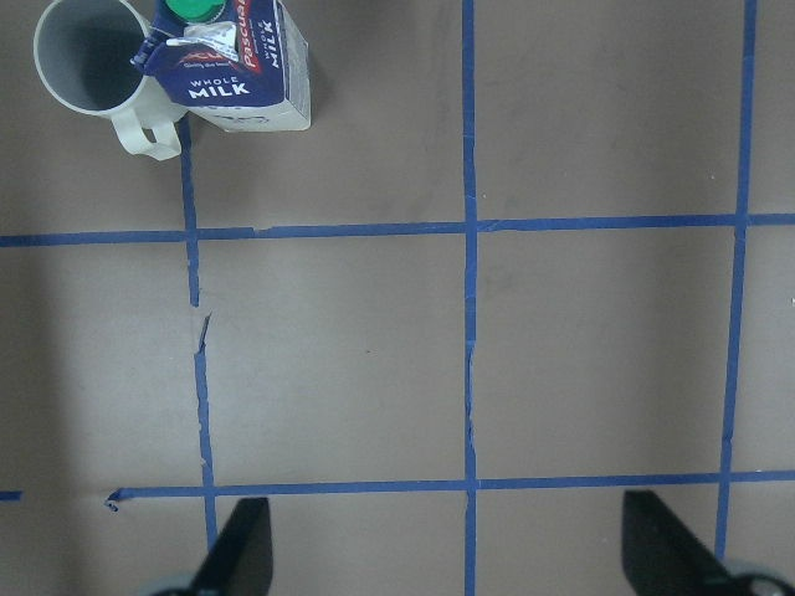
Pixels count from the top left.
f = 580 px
### What is the Euclidean distance from the gripper fingertips to the cup at [87, 40]?
About 44 centimeters.

